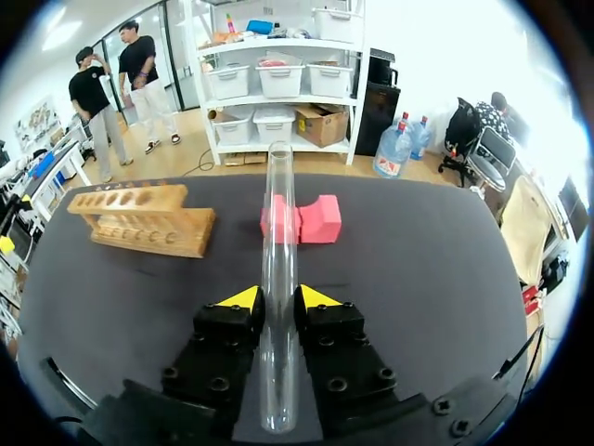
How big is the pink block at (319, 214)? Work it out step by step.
Real size ≈ 5.2 cm
Edges: (319, 197), (321, 242)
Size in pixels = sqrt((321 - 319)^2 + (242 - 197)^2) = 45 px
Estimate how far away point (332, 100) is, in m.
1.143
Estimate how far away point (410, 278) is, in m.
0.192
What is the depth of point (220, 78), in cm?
102.2
